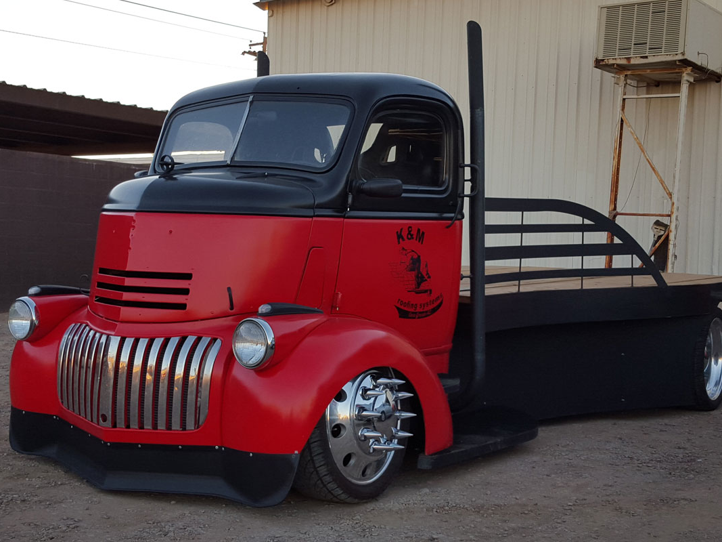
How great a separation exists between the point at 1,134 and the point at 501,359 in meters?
16.7

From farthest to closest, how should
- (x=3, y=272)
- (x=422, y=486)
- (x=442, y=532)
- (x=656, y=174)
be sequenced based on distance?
(x=3, y=272) > (x=656, y=174) > (x=422, y=486) > (x=442, y=532)

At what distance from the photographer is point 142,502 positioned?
4.04m

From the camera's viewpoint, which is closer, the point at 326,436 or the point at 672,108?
the point at 326,436

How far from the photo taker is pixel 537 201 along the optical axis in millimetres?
5380

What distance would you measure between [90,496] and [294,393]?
47.4 inches

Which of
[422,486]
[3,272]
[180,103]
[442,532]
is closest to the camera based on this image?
[442,532]

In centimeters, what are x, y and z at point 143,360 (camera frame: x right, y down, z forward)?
(-99, 41, 396)

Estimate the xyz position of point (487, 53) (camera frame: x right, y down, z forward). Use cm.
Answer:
(184, -316, 1248)

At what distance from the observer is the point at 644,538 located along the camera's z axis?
3694 mm

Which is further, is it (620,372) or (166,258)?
(620,372)

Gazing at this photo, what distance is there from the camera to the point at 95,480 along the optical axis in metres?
4.08

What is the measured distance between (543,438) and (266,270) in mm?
2498

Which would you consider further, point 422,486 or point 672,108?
point 672,108

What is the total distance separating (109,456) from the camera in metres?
4.03

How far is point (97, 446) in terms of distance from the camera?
13.4 ft

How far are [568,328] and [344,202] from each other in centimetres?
230

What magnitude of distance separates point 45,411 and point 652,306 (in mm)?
4165

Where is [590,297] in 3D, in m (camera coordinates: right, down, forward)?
(1.57, 0.18, 5.89)

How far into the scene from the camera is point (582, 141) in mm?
11569

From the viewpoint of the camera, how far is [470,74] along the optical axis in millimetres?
4890

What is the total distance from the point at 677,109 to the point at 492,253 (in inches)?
265

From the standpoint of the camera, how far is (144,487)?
3936 mm
